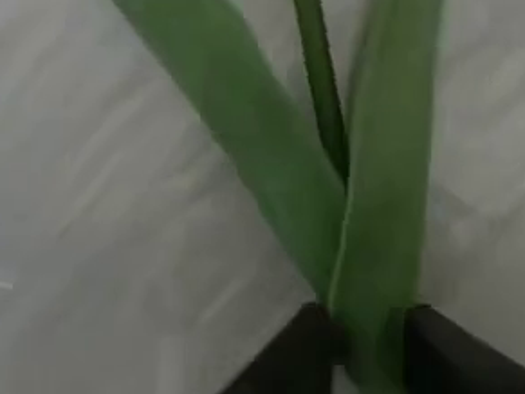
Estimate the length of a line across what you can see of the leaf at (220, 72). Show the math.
Actual size ≈ 1.4 cm
Edge pixels: (187, 97), (256, 48)
Size in pixels = √((256 - 187)² + (97 - 48)²) = 85 px
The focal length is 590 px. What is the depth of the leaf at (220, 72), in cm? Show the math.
Depth = focal length × actual size / size in pixels = 590 × 1.4 / 85 = 9.7 cm
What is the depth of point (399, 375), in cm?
10.3
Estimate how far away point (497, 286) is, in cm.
10.3
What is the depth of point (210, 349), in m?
0.101
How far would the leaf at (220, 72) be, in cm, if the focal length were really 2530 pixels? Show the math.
Depth = focal length × actual size / size in pixels = 2530 × 1.4 / 85 = 41.7 cm
